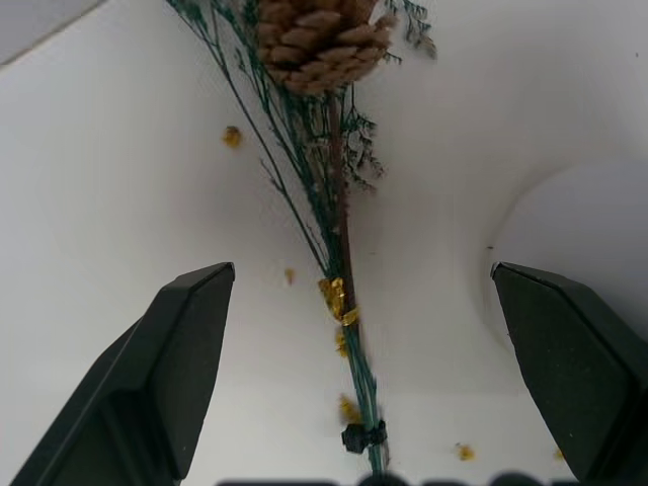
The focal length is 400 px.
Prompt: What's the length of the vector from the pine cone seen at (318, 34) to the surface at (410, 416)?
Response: 14.3 cm

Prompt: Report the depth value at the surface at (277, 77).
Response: 11.5 cm

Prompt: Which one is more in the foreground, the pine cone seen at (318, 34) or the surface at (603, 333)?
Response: the surface at (603, 333)

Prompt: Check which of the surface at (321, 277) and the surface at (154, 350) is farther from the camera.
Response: the surface at (321, 277)

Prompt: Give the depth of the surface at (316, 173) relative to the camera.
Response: 14.5 cm

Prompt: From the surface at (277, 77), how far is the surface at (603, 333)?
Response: 10.0 cm

